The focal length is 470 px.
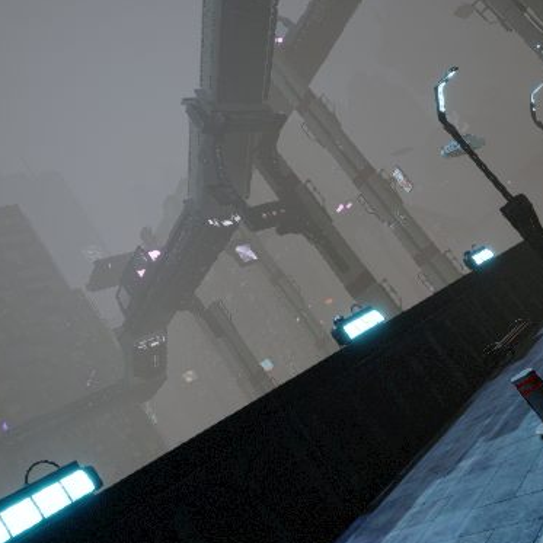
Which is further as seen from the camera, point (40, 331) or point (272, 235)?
point (272, 235)

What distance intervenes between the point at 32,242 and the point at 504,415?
72511 millimetres

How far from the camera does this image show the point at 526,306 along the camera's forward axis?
463 inches

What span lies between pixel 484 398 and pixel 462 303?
2.98 meters

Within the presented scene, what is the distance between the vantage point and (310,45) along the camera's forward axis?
47830 millimetres

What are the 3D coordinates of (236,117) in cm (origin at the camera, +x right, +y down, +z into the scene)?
(-247, -1046, 3469)

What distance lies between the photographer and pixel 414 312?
9.35m

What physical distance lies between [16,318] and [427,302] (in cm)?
6192

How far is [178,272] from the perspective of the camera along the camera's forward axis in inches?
1533

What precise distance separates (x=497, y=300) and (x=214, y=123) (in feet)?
77.0

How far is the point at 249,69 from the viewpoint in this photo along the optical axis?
3241 cm

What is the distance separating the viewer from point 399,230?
42166 mm

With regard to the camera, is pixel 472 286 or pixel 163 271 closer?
pixel 472 286

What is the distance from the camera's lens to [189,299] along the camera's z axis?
43834 millimetres

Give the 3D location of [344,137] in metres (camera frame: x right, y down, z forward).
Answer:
(6.46, -11.51, 44.07)

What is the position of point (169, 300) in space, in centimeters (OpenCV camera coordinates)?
(-900, 279, 4103)

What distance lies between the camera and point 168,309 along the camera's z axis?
138 feet

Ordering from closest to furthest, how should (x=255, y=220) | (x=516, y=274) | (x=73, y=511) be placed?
(x=73, y=511) → (x=516, y=274) → (x=255, y=220)

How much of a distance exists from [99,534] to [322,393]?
354 centimetres

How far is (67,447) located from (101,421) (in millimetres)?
5531

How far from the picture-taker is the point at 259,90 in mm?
33707

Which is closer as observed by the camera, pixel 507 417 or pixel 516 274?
pixel 507 417

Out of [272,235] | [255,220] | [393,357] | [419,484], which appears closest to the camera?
[419,484]
